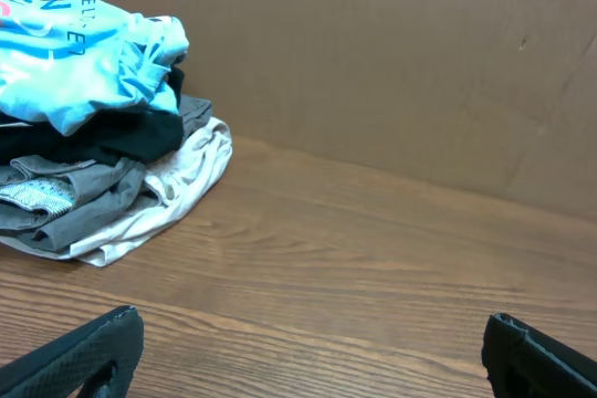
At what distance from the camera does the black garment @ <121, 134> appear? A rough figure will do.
Around 0.32 metres.

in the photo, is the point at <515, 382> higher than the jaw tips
No.

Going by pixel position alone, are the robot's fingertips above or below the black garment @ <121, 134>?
Below.

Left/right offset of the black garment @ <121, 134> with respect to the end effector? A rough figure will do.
Left by 0.18 metres.

